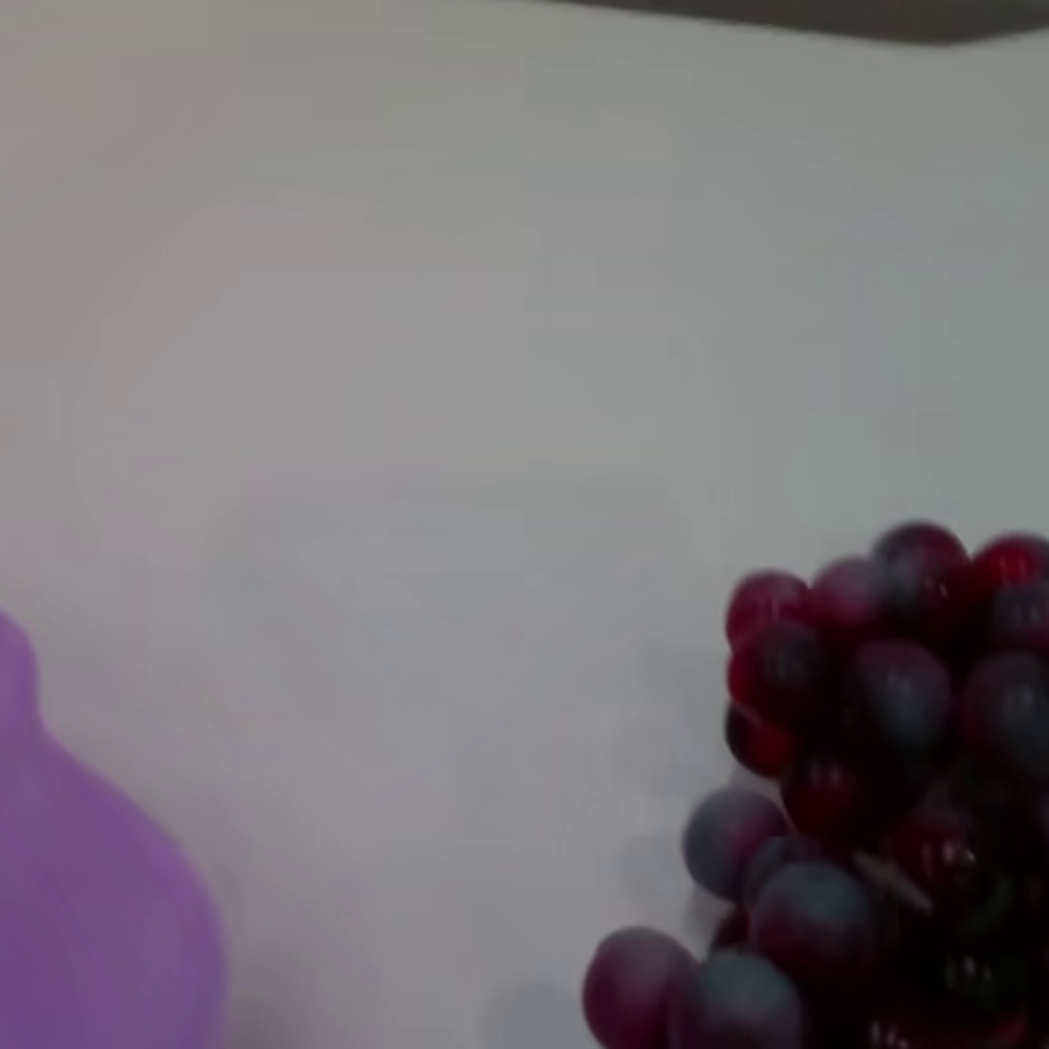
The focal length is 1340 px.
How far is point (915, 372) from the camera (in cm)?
33.0
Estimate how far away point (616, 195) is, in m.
0.388
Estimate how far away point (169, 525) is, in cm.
31.0
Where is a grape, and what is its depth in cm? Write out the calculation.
Position in the image: (733, 822)
Endpoints: (695, 882), (759, 795)
Apparent size = √((759 − 695)² + (882 − 795)²) = 108 px
True size ≈ 1.8 cm
Distance = focal length × true size / apparent size = 1340 × 1.8 / 108 = 22.3 cm
